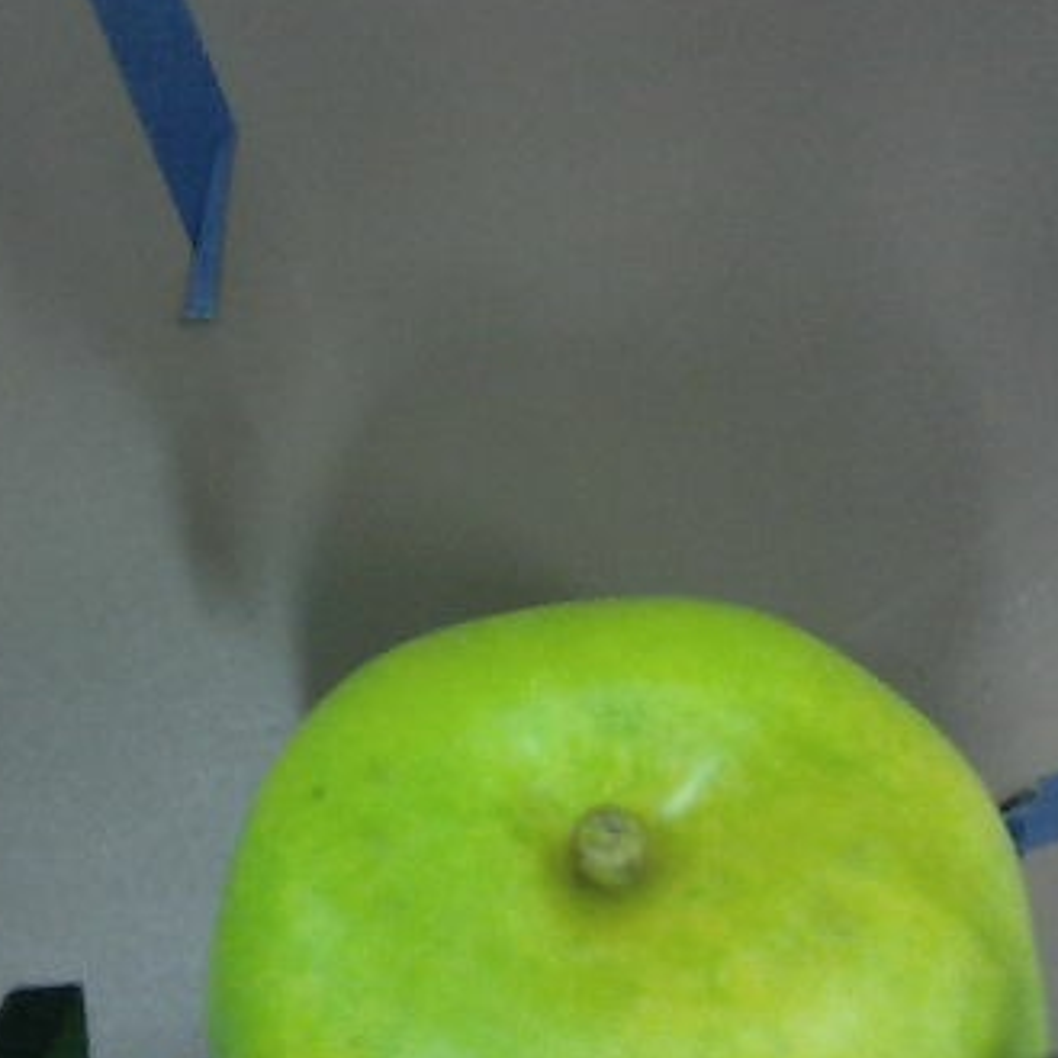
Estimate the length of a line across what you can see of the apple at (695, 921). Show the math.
Physical size ≈ 7.9 cm
Endpoints: (220, 921), (1027, 921)
Apparent size = 1027 - 220 = 807 px
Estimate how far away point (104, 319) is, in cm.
17.5
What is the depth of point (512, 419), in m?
0.179
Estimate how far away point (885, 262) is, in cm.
17.4
